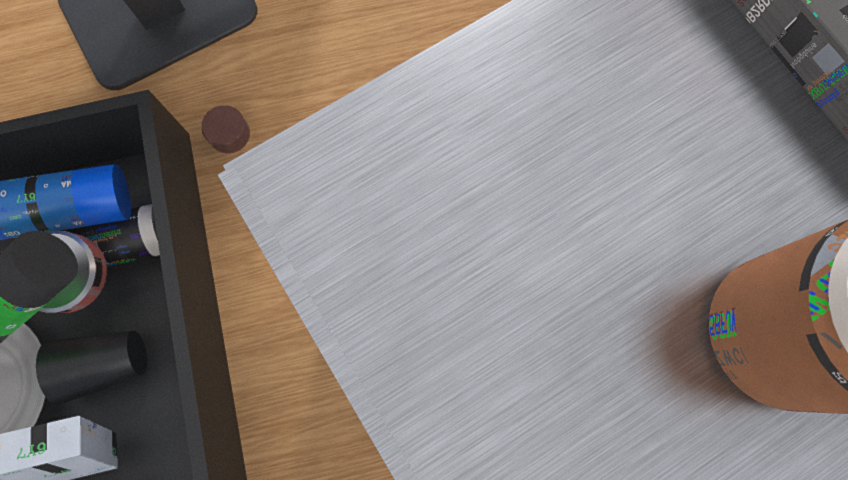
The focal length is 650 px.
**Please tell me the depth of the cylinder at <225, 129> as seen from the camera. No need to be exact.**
about 30 in

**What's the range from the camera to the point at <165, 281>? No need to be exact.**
about 25 in

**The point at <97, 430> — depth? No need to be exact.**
about 25 in

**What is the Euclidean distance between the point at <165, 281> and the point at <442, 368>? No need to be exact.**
about 16 in

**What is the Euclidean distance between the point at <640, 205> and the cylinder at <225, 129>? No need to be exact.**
about 22 in

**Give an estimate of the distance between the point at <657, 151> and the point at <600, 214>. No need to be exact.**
about 2 in

